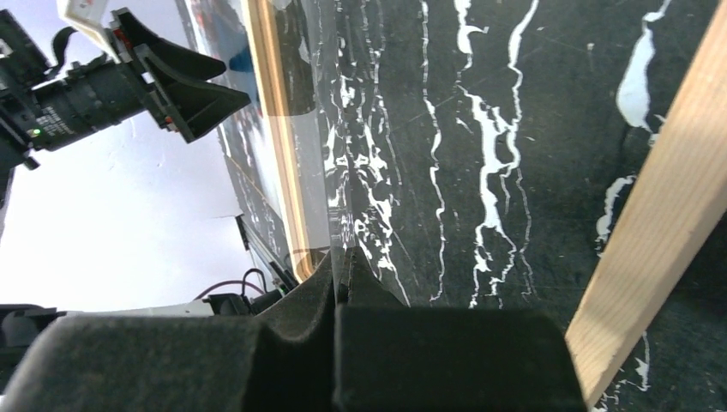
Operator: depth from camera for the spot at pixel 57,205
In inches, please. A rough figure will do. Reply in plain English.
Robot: Approximately 27 in.
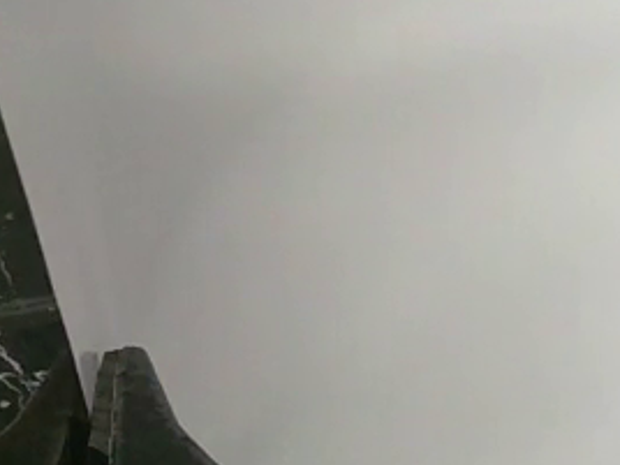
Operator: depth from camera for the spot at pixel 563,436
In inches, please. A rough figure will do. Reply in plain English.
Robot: Approximately 12 in.
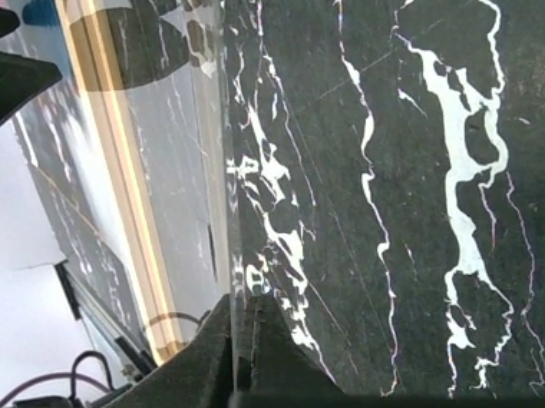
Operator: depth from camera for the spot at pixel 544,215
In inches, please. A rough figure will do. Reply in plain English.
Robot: Approximately 6 in.
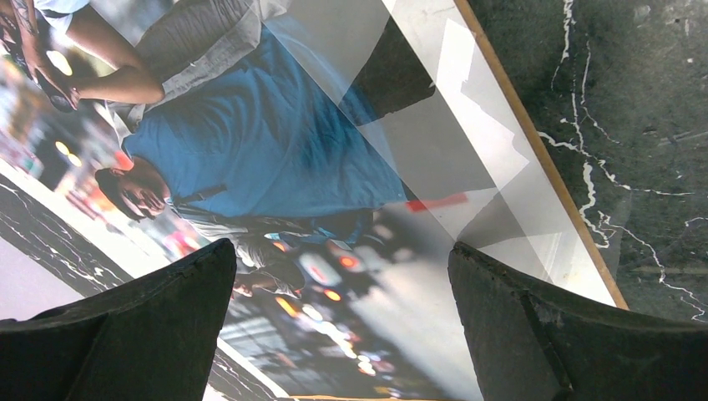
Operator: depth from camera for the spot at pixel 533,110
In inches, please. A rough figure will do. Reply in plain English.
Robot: Approximately 4 in.
